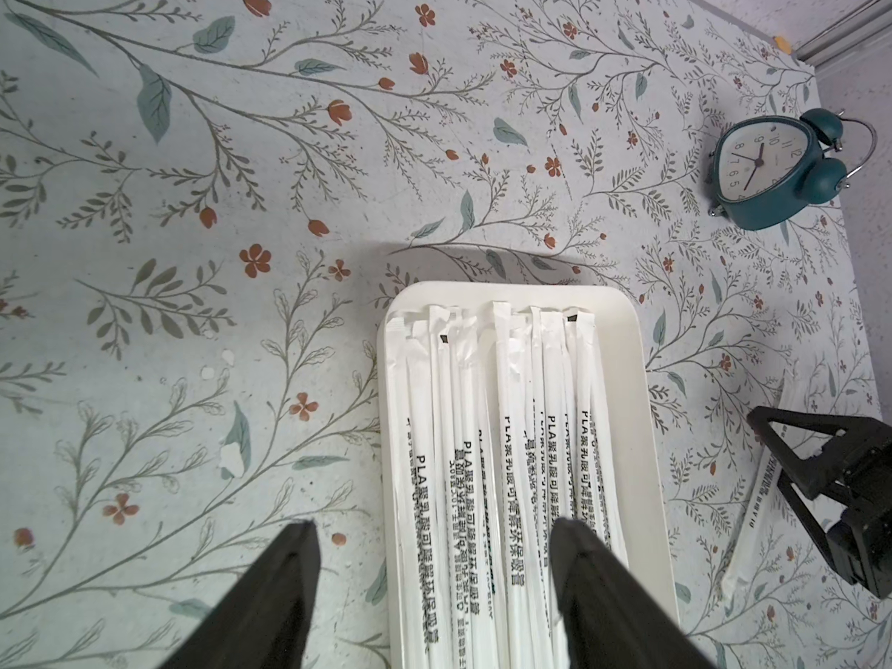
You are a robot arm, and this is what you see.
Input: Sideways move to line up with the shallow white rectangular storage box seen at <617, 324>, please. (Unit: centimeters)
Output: Right: 12 cm.
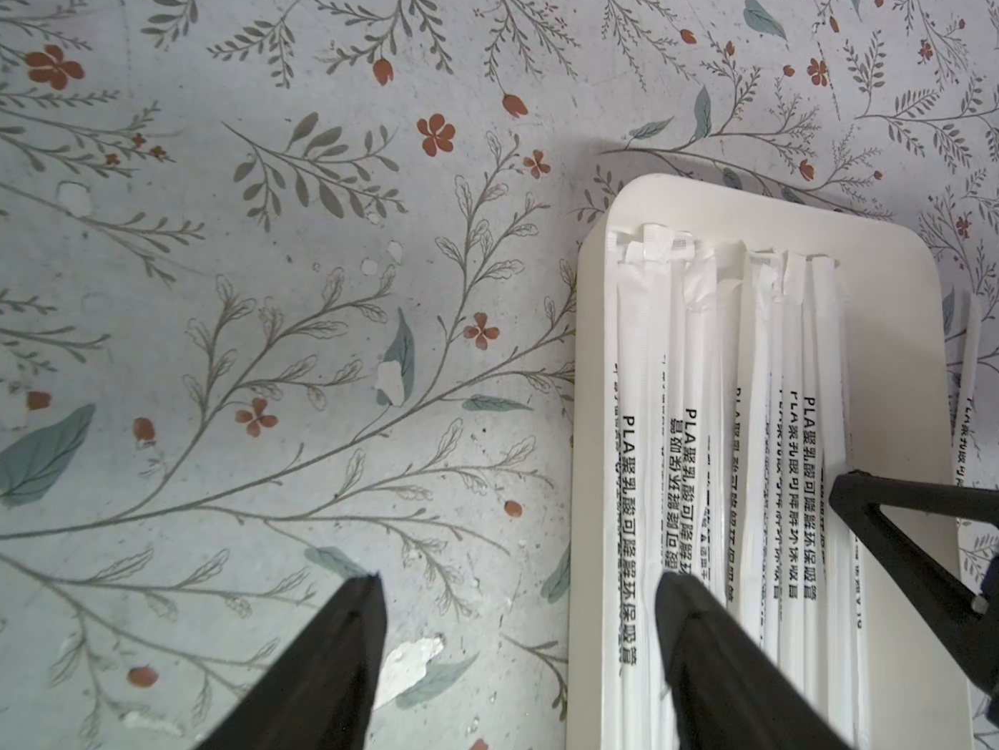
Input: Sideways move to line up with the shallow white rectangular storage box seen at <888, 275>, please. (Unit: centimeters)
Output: Right: 18 cm.
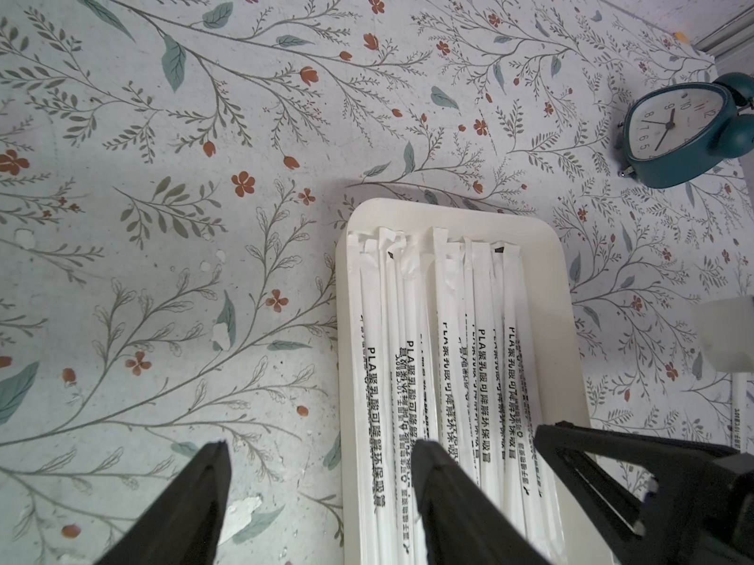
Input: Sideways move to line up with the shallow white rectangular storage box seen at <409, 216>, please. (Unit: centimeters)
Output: Right: 5 cm.
